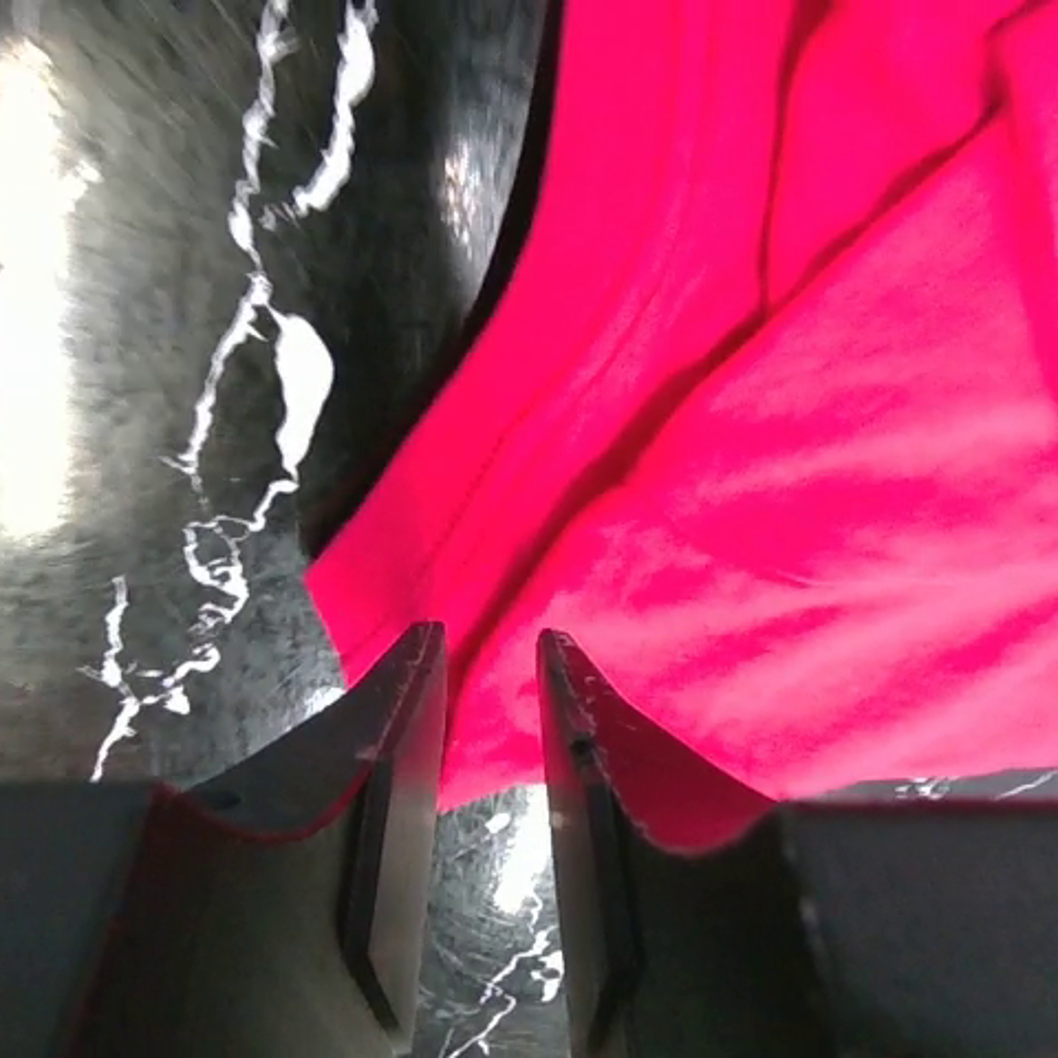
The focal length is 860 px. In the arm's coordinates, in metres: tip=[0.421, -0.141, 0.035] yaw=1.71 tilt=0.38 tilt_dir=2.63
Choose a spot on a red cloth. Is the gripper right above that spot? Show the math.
Red cloth: at (818, 419)
Where the gripper would land: (467, 585)
Gap right in the picture ≈ 0.063 m
Gap up in the picture ≈ 0.033 m
Picture right, in the arm's axes = (cos(yaw), sin(yaw)) = (cos(1.71), sin(1.71)) = (-0.139, 0.990)
Picture up, in the arm's axes = (-sin(yaw), cos(yaw)) = (-0.990, -0.139)
Move = gap right × picture right + gap up × picture up = 0.063 × (-0.139, 0.990) + 0.033 × (-0.990, -0.139) = (-0.041, 0.058) m
Target = tip + move = (0.421, -0.141) + (-0.041, 0.058) = (0.380, -0.083) m
Length of the move = √((-0.041)² + 0.058²) = 0.071 m
Lined up (within 0.02 m)? 0.071 ≥ 0.02, so no
